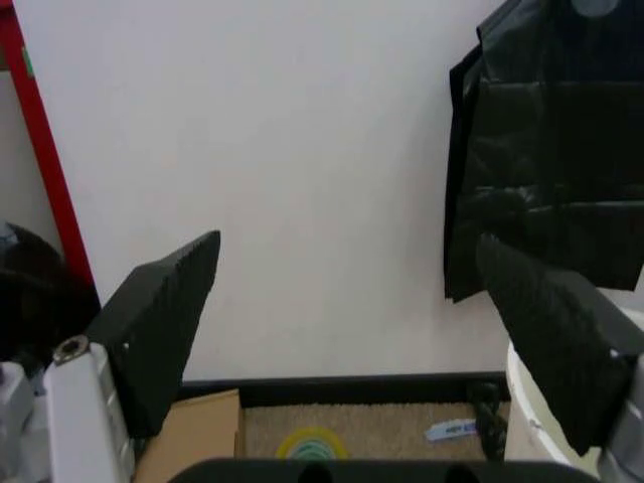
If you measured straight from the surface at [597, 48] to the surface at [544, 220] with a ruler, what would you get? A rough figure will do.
Approx. 7 inches

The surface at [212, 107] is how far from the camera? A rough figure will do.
Approx. 17 inches

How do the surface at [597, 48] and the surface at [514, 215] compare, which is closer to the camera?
The surface at [597, 48]

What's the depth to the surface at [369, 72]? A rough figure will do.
Approx. 17 inches

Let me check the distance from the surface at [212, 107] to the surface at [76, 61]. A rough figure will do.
Approx. 7 inches

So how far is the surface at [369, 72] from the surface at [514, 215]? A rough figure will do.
Approx. 10 inches

